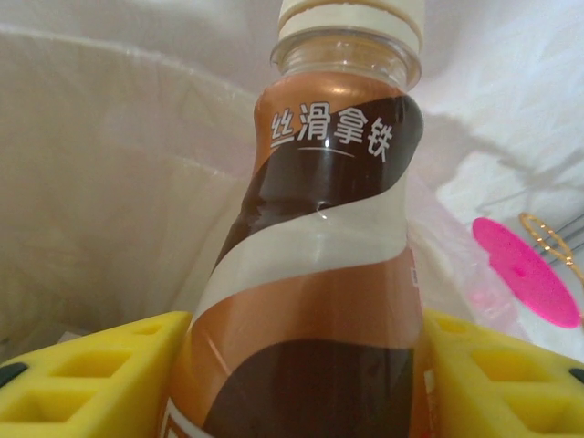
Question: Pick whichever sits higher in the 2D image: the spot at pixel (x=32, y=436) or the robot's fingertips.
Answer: The robot's fingertips.

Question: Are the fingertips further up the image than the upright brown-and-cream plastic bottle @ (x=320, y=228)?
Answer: No.

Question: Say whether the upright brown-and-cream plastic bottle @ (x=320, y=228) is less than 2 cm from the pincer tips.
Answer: No.

